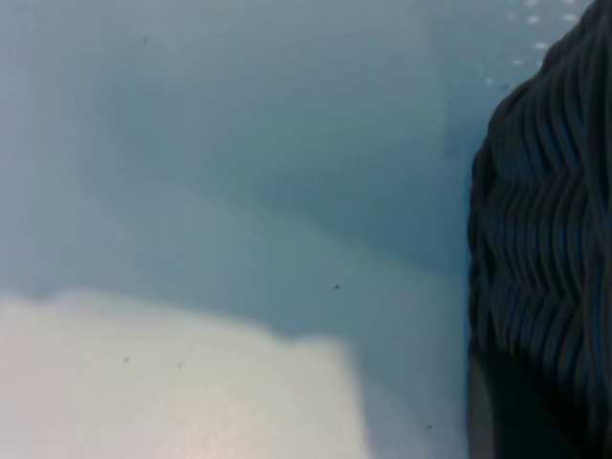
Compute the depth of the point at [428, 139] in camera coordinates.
Looks like 13.9 centimetres.
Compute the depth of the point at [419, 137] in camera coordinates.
Looks like 13.9 centimetres.
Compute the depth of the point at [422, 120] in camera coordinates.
Looks like 13.9 centimetres.
